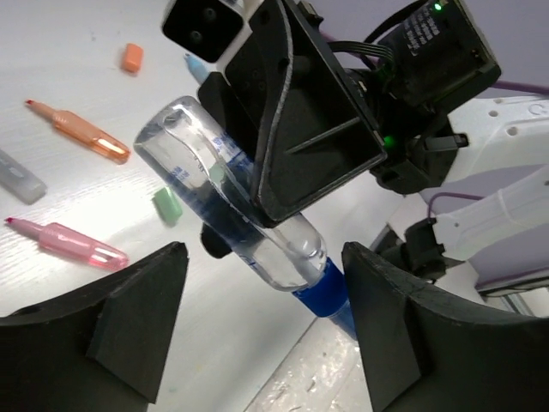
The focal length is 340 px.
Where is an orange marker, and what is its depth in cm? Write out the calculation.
Location: (81, 133)
Edges: (72, 139), (83, 119)
Span in pixels = sqrt((83 - 72)^2 + (139 - 119)^2) = 23 px
True span ≈ 2.7 cm
Distance = focal length * true span / span in pixels = 340 * 2.7 / 23 = 39.9 cm
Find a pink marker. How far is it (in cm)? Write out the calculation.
Location: (69, 245)
Edges: (61, 256), (71, 229)
Span in pixels = sqrt((71 - 61)^2 + (256 - 229)^2) = 29 px
True span ≈ 2.7 cm
Distance = focal length * true span / span in pixels = 340 * 2.7 / 29 = 31.7 cm
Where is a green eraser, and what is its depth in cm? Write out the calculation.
Location: (167, 206)
Edges: (157, 192), (177, 221)
Span in pixels = sqrt((177 - 157)^2 + (221 - 192)^2) = 35 px
True span ≈ 4.3 cm
Distance = focal length * true span / span in pixels = 340 * 4.3 / 35 = 41.8 cm
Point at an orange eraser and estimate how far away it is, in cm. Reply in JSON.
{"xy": [131, 57], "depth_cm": 46.8}
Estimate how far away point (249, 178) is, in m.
0.128
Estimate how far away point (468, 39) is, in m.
0.189
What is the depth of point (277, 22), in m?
0.162
